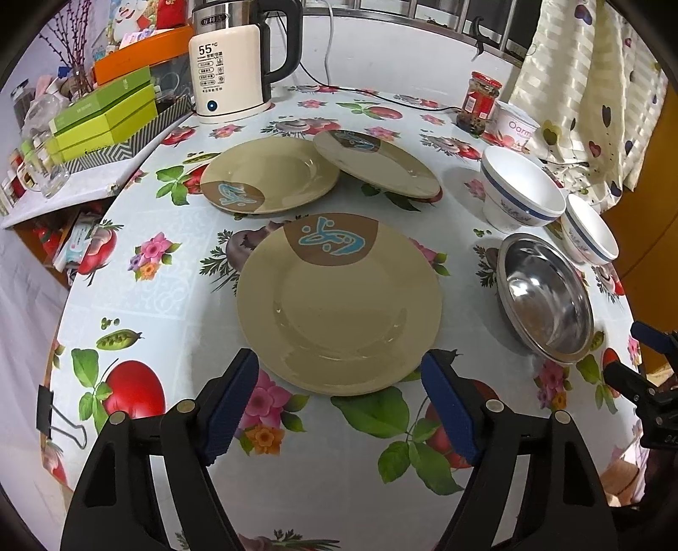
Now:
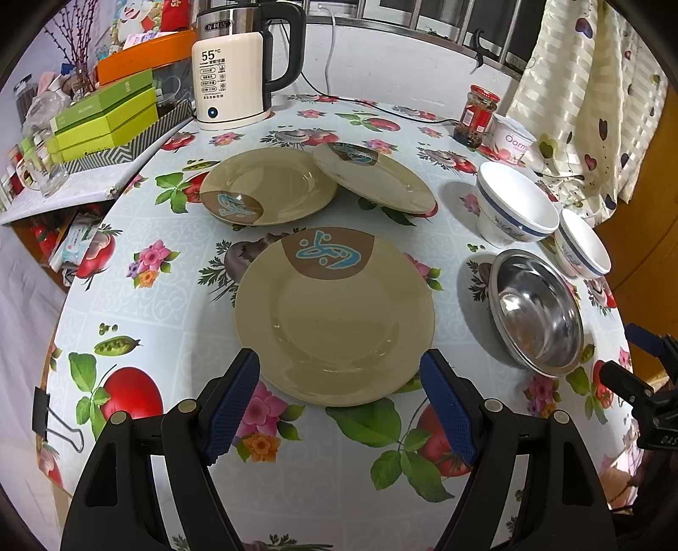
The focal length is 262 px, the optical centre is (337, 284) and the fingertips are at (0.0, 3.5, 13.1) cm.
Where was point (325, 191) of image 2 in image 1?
[327, 178]
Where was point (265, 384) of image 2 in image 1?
[269, 374]
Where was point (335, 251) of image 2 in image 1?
[338, 237]
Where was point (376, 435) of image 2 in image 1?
[383, 426]
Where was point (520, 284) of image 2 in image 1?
[528, 269]
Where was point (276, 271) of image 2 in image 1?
[278, 259]
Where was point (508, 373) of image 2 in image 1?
[518, 361]
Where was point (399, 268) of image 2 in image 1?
[404, 254]
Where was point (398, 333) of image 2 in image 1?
[406, 320]
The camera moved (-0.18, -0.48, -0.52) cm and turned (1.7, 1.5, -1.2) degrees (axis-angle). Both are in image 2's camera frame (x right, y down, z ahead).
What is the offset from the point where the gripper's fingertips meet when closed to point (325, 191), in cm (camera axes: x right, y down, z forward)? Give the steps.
Match in image 1: (327, 178)
Lens distortion: small
Corrected for the turn = (327, 178) rotated by (-1.7, -1.5, 1.2) degrees = (322, 187)
Parallax in y = 187 - 191 = -4 px, too small to triangulate
Depth by eye: about 25.4 cm
Right of the camera: about -1.3 cm
Down from the camera: about -9.4 cm
From the fingertips = (right, down, depth) - fingertips = (-1.3, -9.4, 25.4) - (0.0, 3.5, 13.1) = (-1.3, -12.9, 12.3) cm
If I closed now, would that point be between the fingertips? no
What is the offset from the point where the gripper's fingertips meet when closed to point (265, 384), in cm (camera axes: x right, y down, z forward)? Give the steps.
Match in image 1: (269, 374)
Lens distortion: small
Corrected for the turn = (269, 374) rotated by (-1.7, -1.5, 1.2) degrees = (259, 382)
Parallax in x = 259 - 265 = -6 px, too small to triangulate
Depth by eye: about 16.2 cm
Right of the camera: about -4.8 cm
Down from the camera: about 6.7 cm
From the fingertips = (right, down, depth) - fingertips = (-4.8, 6.7, 16.2) - (0.0, 3.5, 13.1) = (-4.8, 3.2, 3.1) cm
If I closed now, would that point be between the fingertips? no
